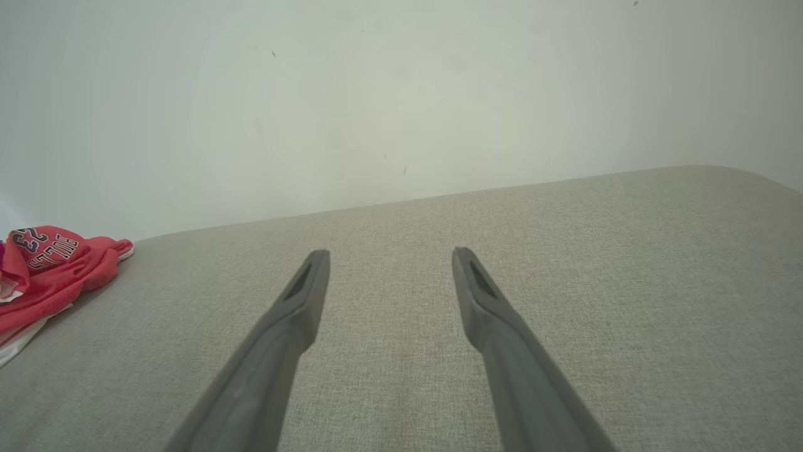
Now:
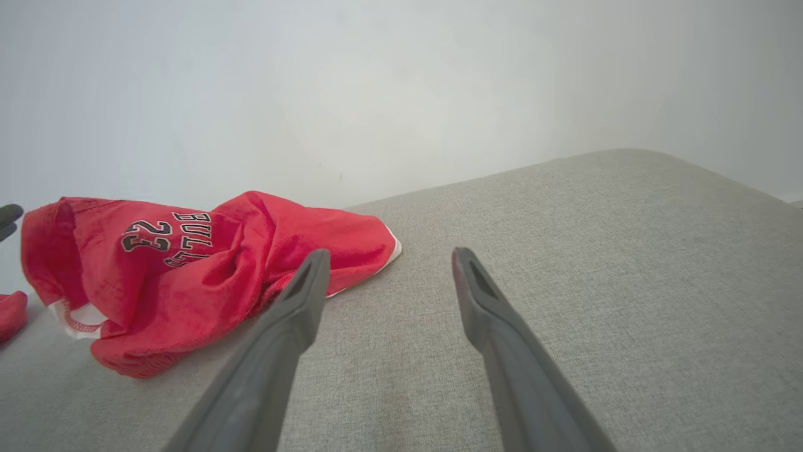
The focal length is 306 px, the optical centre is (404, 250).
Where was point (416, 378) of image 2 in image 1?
hidden
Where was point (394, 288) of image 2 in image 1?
hidden
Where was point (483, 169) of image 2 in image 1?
[552, 174]
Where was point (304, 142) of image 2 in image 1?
[375, 133]
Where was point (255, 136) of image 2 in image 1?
[330, 124]
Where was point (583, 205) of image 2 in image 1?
[673, 219]
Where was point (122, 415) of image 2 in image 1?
[215, 367]
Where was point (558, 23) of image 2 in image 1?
[652, 30]
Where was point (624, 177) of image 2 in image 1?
[716, 195]
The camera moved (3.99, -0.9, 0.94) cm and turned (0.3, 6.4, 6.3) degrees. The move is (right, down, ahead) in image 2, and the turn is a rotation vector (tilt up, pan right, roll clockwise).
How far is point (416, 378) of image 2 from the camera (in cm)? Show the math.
In image 1: hidden, so can't triangulate
Depth: about 18.5 cm
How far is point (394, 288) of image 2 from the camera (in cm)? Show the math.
In image 1: hidden, so can't triangulate
Depth: about 25.3 cm
